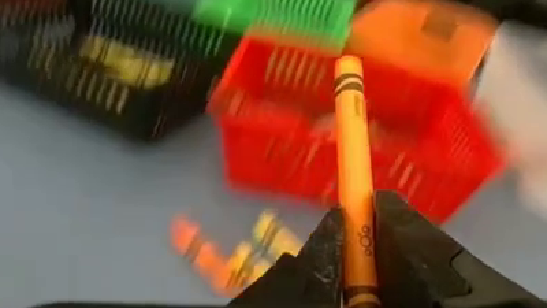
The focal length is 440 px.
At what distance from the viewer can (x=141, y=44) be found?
13.28 inches

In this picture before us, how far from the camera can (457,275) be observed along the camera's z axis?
0.06 m

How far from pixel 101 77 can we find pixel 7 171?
6.8cm

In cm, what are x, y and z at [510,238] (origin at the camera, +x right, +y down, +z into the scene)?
(14.6, 5.2, 26.5)

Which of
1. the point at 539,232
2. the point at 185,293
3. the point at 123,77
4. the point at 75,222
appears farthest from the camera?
the point at 123,77

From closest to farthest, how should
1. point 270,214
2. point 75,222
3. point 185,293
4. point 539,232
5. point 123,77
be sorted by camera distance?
point 185,293 < point 75,222 < point 270,214 < point 539,232 < point 123,77

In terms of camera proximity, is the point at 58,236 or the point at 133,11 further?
the point at 133,11

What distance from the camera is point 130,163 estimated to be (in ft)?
0.85

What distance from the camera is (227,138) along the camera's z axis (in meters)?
0.22

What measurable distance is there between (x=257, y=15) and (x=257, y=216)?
268 mm

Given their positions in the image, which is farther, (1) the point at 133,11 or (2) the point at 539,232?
(1) the point at 133,11

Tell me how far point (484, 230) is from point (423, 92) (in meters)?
0.10

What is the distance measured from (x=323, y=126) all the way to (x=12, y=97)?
0.659ft

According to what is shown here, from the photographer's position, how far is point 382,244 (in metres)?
0.08

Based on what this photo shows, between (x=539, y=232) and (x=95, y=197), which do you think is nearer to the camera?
(x=95, y=197)

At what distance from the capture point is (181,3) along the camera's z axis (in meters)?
0.35

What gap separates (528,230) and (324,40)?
25.9cm

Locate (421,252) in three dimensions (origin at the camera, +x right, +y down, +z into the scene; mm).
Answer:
(24, 16, 70)

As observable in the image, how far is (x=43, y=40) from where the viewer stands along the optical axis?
32.7 cm

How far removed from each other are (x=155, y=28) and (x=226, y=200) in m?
0.16

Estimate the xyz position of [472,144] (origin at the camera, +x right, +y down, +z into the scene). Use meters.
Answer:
(0.115, -0.005, 0.248)

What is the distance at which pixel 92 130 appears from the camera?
10.86 inches

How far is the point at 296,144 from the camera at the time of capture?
21.7 cm
